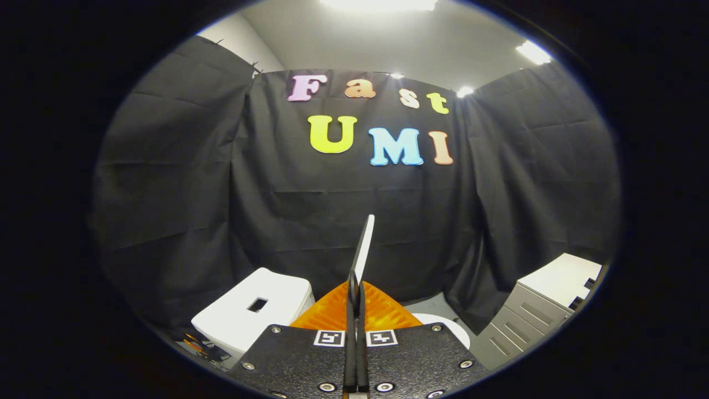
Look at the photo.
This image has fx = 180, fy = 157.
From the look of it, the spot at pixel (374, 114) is 1152 millimetres from the camera.
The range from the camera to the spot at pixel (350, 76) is 1134 millimetres.
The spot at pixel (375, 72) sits 1171 millimetres from the camera.
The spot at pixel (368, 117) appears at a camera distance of 1147 millimetres.
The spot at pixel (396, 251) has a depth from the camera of 1114 millimetres.
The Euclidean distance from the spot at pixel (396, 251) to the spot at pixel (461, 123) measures 1335 millimetres.
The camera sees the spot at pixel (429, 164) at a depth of 1185 millimetres.
